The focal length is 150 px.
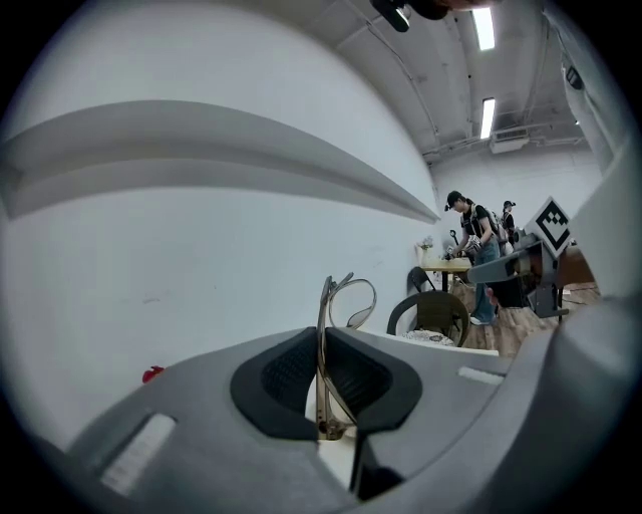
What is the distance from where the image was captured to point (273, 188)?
511 millimetres

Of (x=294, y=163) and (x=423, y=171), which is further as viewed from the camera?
(x=423, y=171)

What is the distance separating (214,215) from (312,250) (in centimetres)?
37.2

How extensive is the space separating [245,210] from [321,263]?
35.8cm

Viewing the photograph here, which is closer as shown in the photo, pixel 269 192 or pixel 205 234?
pixel 205 234

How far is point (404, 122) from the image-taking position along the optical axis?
6.533 ft

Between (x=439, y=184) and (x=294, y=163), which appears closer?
(x=294, y=163)

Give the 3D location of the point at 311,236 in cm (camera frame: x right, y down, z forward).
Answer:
(-3.7, -7.4, 61.0)

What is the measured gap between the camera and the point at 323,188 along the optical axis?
0.681 meters

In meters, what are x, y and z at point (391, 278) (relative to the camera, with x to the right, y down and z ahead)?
(0.552, 0.187, 1.101)

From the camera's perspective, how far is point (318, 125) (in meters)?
0.457

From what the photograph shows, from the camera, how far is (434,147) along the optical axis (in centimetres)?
263.9

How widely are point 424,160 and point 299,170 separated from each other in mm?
4309

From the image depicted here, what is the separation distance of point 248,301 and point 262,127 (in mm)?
528

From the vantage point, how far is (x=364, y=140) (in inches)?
27.45

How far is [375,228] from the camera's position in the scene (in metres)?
0.987

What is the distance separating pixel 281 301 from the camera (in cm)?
49.9
